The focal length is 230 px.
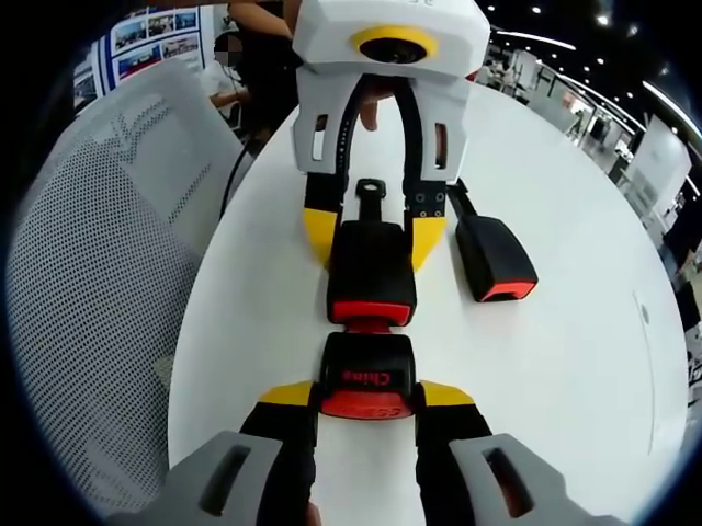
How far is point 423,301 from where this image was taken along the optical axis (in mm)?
163

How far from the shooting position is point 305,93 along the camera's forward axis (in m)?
0.096

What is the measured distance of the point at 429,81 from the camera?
0.091 m

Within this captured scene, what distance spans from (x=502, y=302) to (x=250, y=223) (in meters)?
0.233

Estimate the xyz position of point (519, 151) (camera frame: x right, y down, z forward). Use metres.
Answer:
(0.333, -0.248, 0.347)

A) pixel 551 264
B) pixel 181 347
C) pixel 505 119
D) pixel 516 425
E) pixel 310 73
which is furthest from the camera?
pixel 505 119

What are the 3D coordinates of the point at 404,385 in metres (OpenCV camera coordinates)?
(0.022, 0.055, 0.102)

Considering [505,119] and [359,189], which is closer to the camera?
[359,189]

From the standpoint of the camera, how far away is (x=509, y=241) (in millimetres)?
159

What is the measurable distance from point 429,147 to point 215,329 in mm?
187

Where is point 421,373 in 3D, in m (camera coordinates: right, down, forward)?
(0.041, 0.065, 0.136)

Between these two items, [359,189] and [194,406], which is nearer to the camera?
[194,406]

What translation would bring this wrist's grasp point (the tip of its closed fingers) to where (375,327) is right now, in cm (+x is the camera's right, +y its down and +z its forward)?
(0.6, -2.9, 0.7)

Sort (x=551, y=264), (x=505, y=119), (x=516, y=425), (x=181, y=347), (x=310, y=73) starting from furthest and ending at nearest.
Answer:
1. (x=505, y=119)
2. (x=551, y=264)
3. (x=181, y=347)
4. (x=516, y=425)
5. (x=310, y=73)

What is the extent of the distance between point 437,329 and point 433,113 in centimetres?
13.9

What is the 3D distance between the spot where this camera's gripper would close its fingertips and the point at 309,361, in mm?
37

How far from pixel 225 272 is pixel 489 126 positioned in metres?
0.594

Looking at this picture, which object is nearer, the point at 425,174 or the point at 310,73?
the point at 310,73

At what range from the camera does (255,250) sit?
0.182 metres

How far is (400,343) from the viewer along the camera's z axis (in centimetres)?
11.7

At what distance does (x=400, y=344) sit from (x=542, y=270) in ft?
0.609

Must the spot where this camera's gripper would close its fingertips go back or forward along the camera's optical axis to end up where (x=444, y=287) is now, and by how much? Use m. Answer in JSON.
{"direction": "forward", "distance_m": 0.045}

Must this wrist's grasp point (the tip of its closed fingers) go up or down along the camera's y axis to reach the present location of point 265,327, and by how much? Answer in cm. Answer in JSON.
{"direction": "up", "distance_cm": 2.4}

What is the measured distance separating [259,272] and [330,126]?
11.8 cm

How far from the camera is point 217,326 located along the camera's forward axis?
14.5cm

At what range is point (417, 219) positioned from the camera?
14.2cm

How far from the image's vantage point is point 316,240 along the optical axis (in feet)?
0.496
